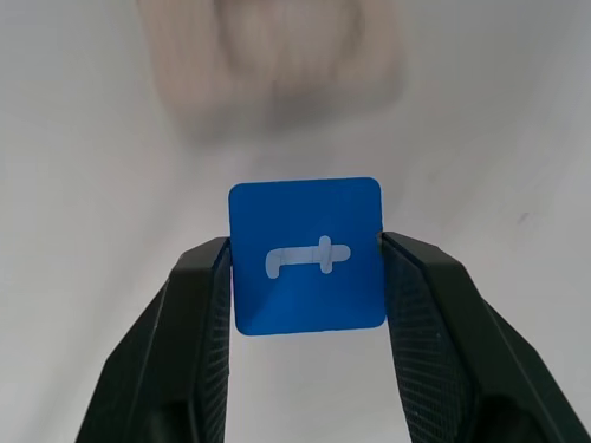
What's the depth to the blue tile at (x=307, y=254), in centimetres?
9.7 cm
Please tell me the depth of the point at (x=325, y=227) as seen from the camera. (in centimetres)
9.7 cm
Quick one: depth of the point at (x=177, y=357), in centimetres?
6.2 cm
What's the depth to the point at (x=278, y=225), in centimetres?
9.6 cm
